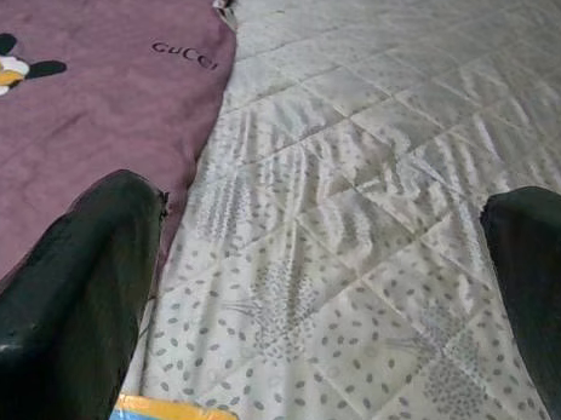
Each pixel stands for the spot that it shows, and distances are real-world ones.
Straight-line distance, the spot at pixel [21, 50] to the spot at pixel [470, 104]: 64.8 cm.
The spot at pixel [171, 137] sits 57.0 cm from the camera.
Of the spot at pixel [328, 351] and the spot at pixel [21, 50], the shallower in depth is the spot at pixel [328, 351].
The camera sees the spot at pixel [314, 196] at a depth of 56.8 cm.
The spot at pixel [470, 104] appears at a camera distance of 73.7 cm.
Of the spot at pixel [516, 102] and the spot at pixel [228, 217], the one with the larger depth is the spot at pixel [516, 102].
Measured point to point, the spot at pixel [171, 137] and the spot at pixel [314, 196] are 17.9 cm apart.
